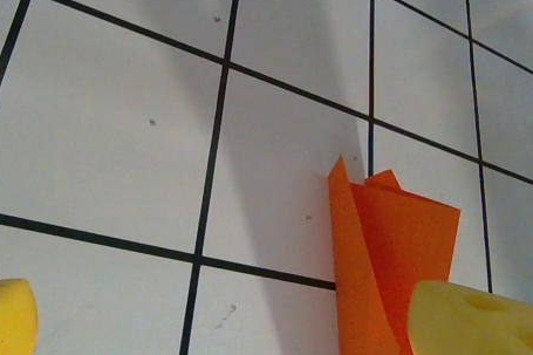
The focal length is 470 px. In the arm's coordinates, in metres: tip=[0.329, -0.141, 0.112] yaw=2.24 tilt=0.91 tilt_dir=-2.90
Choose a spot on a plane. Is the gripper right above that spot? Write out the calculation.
Plane: at (387, 273)
Spot straight below the gripper: (92, 301)
Gap right in the picture ≈ 0.144 m
Gap up in the picture ≈ 0.013 m
Picture right, in the arm's axes = (cos(yaw), sin(yaw)) = (cos(2.24), sin(2.24)) = (-0.620, 0.784)
Picture up, in the arm's axes = (-sin(yaw), cos(yaw)) = (-0.784, -0.620)
Move = gap right × picture right + gap up × picture up = 0.144 × (-0.620, 0.784) + 0.013 × (-0.784, -0.620) = (-0.099, 0.105) m
Goal = tip + move = (0.329, -0.141) + (-0.099, 0.105) = (0.230, -0.036) m
Length of the move = √((-0.099)² + 0.105²) = 0.144 m
Lined up (within 0.02 m)? 0.144 ≥ 0.02, so no
